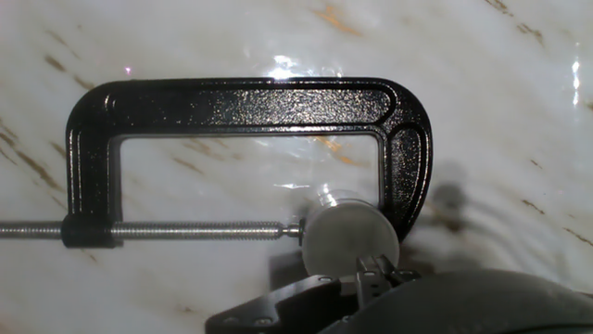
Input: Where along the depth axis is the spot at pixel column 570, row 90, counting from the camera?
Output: The depth is 35.3 cm.
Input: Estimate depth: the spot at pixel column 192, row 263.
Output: 35.9 cm.
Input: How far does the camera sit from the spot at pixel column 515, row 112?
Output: I'd estimate 35.4 cm.
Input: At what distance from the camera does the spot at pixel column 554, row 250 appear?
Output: I'd say 36.1 cm.
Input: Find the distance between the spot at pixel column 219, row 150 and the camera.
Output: I'd estimate 35.4 cm.
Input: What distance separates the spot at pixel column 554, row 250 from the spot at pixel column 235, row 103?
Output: Straight line: 29.9 cm.
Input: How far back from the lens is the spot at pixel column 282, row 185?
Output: Approximately 35.7 cm.
